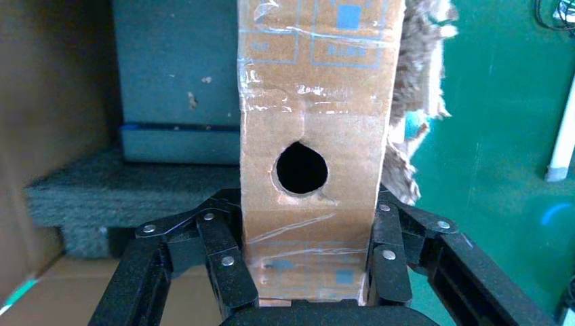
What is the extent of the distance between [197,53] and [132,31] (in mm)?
64

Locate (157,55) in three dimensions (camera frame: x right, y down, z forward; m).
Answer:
(-0.133, -0.112, 0.296)

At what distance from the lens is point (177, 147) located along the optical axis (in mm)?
317

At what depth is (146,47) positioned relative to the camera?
0.960 feet

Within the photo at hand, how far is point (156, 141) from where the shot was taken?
31.4 cm

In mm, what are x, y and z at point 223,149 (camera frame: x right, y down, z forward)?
(-72, -18, 324)

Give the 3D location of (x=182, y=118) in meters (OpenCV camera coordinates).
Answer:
(-0.117, -0.052, 0.321)

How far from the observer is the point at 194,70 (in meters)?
0.305

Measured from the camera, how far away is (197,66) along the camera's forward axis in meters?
0.304

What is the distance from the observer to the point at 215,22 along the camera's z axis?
0.956 ft

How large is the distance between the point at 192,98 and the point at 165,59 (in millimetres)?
45

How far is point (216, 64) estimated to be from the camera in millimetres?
305

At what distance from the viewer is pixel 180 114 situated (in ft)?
1.047

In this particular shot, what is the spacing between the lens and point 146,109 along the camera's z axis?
314 mm
